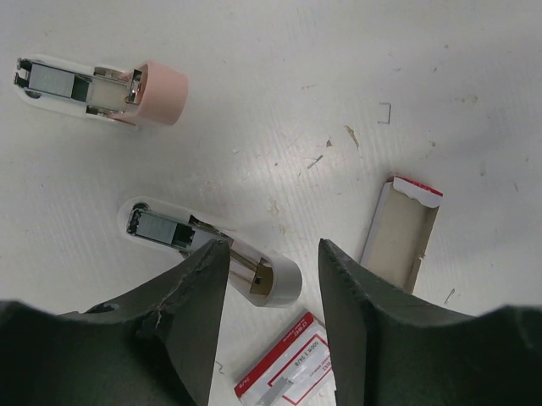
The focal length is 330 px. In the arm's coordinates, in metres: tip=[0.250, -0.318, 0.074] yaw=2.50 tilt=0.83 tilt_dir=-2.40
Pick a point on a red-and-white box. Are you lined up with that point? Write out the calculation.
Red-and-white box: at (294, 370)
Spot straight below the gripper: (271, 246)
Offset right in the picture ≈ 0.023 m
Offset up in the picture ≈ -0.085 m
Picture right, in the arm's axes = (cos(yaw), sin(yaw)) = (cos(2.50), sin(2.50)) = (-0.801, 0.598)
Picture up, in the arm's axes = (-sin(yaw), cos(yaw)) = (-0.598, -0.801)
Move = offset right · picture right + offset up · picture up = 0.023 · (-0.801, 0.598) + (-0.085) · (-0.598, -0.801) = (0.032, 0.082) m
Target = tip + move = (0.250, -0.318) + (0.032, 0.082) = (0.282, -0.236) m
Length of the move = √(0.032² + 0.082²) = 0.088 m
Lined up (within 0.02 m)? 0.088 ≥ 0.02, so no
